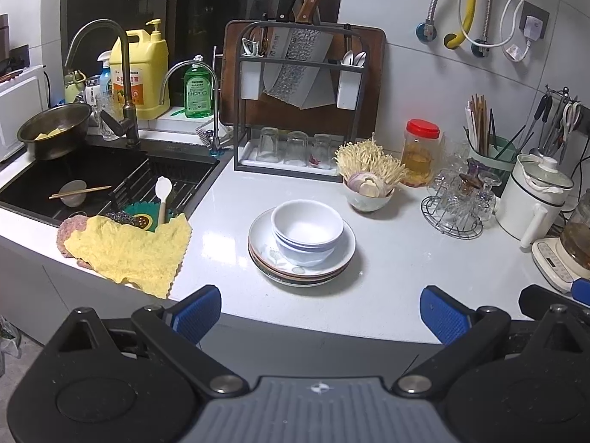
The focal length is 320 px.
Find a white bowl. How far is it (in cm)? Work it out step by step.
Position in the image: (304, 222)
Edges: (271, 224), (343, 224)
Apparent size = 343 − 271 = 72 px
Physical size ≈ 12.0 cm
Depth = focal length × physical size / apparent size = 320 × 12.0 / 72 = 53.3 cm
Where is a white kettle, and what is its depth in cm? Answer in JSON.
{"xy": [536, 190], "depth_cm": 63.8}
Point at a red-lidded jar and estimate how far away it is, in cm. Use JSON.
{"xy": [423, 147], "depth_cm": 80.3}
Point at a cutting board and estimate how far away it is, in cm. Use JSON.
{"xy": [271, 112], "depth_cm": 79.1}
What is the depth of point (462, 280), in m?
0.583
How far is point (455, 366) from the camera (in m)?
0.065
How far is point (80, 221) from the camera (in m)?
0.541
